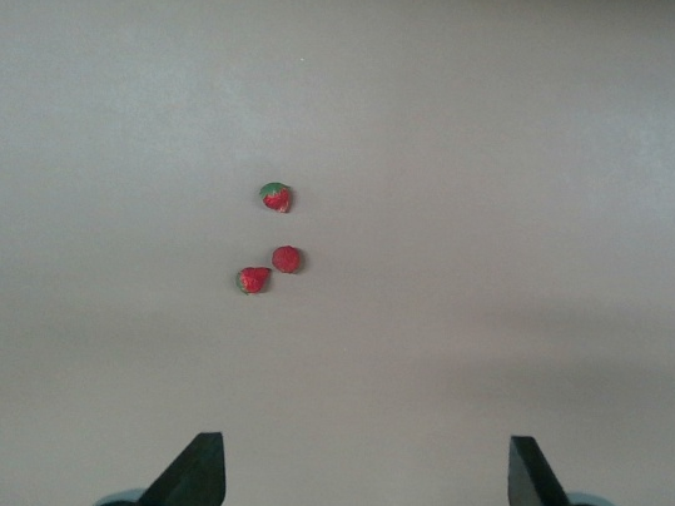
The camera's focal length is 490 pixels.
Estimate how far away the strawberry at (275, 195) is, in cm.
53.5
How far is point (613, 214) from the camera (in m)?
0.58
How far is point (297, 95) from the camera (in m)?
0.56
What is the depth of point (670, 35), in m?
0.55
